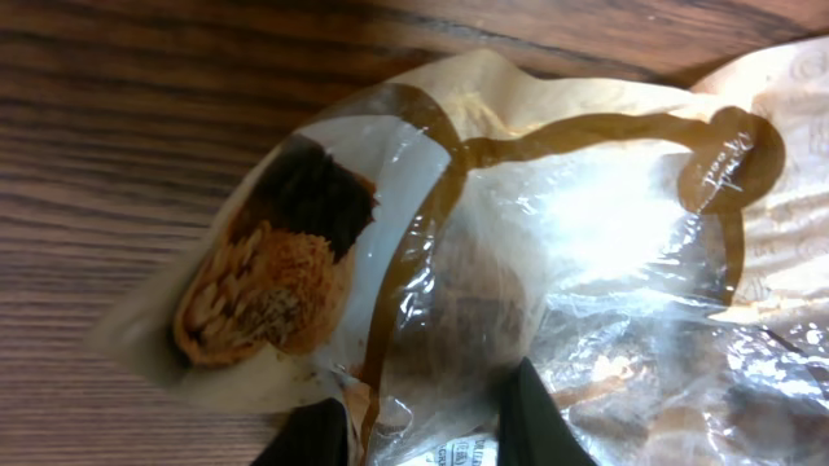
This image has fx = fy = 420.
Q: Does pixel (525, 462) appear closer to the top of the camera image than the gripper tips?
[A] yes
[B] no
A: [B]
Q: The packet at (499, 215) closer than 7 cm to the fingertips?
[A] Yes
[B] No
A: [A]
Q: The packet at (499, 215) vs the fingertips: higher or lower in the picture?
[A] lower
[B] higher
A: [B]
